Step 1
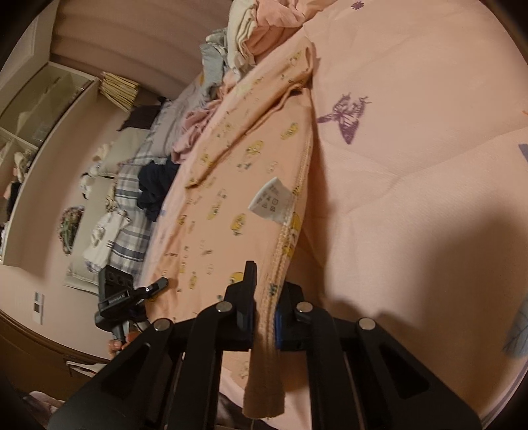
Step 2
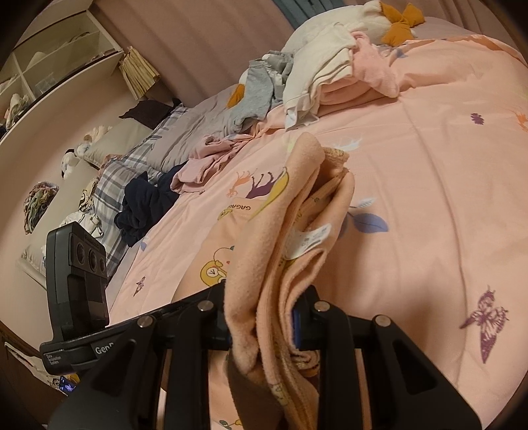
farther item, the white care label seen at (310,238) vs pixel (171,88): pixel (171,88)
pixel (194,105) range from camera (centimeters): 134.4
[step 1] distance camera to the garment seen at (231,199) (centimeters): 24.0
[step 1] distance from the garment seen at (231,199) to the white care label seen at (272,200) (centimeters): 13.7
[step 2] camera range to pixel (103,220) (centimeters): 60.6
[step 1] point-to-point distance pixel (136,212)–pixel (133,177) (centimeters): 22.4
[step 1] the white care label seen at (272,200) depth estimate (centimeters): 11.0
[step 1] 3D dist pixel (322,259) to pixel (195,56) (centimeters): 161.6
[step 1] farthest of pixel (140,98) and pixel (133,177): pixel (140,98)
